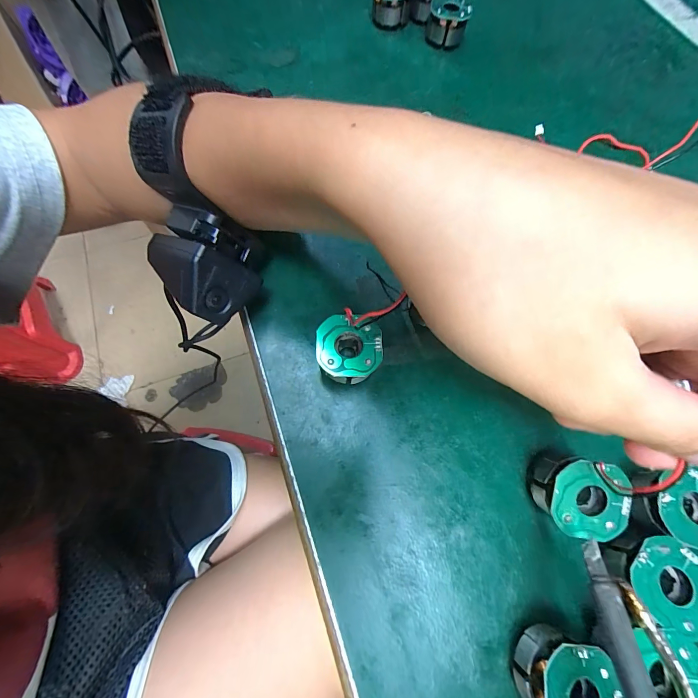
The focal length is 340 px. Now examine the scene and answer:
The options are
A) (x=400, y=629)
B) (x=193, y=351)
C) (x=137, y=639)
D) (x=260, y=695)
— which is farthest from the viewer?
(x=193, y=351)

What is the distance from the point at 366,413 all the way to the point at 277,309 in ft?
0.24

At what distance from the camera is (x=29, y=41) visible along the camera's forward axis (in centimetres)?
90.6

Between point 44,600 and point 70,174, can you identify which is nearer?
point 70,174

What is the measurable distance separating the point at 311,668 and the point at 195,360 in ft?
2.94

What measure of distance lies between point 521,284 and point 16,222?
230mm

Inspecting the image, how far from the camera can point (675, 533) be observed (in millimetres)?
131

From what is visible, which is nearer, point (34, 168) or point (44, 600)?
point (34, 168)

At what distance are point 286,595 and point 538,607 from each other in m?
0.14

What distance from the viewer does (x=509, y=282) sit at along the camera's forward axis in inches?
2.53

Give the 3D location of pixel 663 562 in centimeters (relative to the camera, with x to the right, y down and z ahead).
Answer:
(11.9, 8.1, 12.8)

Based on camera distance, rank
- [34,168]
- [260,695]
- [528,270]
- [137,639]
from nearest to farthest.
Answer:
[528,270], [34,168], [260,695], [137,639]

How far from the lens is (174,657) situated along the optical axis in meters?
0.22

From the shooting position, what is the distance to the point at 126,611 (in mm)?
234

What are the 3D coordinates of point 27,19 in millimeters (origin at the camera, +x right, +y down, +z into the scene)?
(-813, -833, 851)

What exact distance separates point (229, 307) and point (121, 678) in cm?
26.6

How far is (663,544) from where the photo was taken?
0.425 feet

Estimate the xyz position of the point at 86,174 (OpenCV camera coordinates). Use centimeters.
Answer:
(-14.2, -9.4, 18.1)

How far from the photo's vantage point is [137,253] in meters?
1.07

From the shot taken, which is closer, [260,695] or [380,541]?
[380,541]

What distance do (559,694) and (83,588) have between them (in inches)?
10.97

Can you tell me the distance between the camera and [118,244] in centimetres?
109.1

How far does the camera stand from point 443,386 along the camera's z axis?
0.17 m
